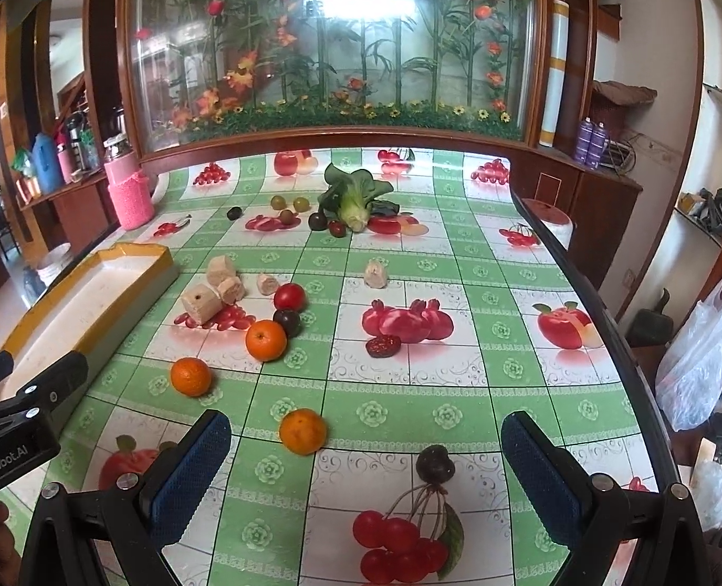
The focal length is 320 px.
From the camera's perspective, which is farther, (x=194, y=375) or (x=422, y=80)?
(x=422, y=80)

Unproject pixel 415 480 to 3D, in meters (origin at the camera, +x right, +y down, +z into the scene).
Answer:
(0.036, 0.123, 0.186)

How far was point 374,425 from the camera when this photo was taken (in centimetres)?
22.2

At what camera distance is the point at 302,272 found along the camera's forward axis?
368 mm

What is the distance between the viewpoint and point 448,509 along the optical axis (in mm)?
168

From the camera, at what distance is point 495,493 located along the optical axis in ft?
0.568

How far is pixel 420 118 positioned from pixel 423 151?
2.592 feet

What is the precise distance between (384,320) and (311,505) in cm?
18.3

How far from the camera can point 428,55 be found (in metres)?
1.050

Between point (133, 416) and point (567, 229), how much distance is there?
137.4 centimetres

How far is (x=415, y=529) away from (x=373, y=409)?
3.80 inches

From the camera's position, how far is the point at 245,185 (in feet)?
1.954

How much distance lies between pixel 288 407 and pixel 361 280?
0.172 meters

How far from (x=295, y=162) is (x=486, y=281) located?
0.433 meters

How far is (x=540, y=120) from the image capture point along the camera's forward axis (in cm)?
109.4

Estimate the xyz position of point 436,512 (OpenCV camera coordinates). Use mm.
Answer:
(48, 139, 166)

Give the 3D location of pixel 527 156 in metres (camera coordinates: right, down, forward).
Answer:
(0.709, -0.604, 1.170)

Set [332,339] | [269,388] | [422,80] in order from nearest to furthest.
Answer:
[269,388] < [332,339] < [422,80]

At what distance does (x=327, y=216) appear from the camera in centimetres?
48.3

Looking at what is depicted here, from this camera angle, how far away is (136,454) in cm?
18.5

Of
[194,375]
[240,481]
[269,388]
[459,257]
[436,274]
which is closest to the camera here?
[240,481]

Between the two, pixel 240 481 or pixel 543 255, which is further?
pixel 543 255
